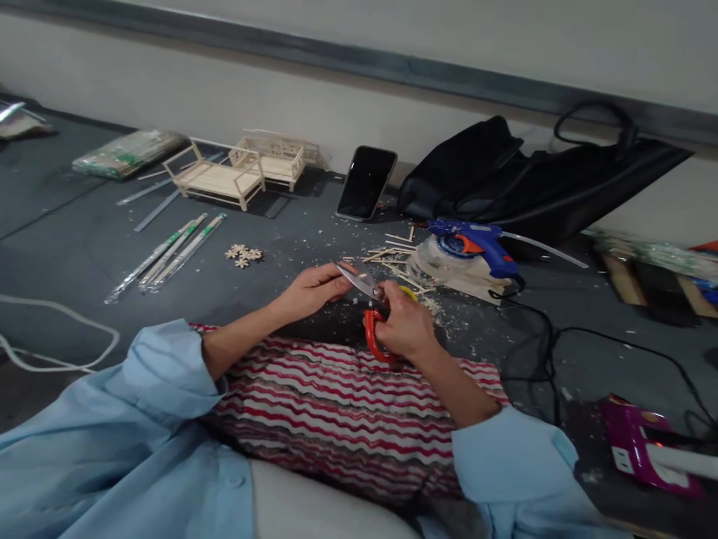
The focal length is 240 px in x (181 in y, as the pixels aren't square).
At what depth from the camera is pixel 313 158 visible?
54.9cm

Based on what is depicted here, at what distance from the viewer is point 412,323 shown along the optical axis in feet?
0.95

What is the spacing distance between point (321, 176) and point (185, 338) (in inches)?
20.56

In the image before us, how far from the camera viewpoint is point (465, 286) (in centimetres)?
43.9

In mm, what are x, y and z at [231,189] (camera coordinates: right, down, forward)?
(-236, -194, 408)

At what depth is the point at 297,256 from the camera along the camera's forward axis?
0.41 meters

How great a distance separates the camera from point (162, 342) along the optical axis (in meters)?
0.23

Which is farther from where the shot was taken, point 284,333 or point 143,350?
point 284,333

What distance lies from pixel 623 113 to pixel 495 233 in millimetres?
264

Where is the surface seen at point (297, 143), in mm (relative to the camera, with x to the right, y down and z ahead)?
(-131, -348, 482)

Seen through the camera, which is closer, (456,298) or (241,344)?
(241,344)

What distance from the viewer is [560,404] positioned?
356mm

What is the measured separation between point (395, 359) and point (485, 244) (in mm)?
227

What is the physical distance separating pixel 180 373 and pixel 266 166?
0.49m

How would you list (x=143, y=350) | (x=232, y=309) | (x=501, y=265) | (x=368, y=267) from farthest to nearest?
(x=368, y=267)
(x=232, y=309)
(x=501, y=265)
(x=143, y=350)

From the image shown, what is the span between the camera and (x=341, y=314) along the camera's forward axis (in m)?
0.36

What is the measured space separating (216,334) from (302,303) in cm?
10.8

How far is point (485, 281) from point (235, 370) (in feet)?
1.46

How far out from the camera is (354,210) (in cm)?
47.1

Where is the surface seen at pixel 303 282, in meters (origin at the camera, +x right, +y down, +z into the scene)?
(-0.065, 0.020, 0.265)

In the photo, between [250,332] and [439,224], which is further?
[439,224]

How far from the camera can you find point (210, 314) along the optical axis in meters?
0.32

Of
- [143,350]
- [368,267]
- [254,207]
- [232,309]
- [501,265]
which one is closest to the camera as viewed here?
[143,350]
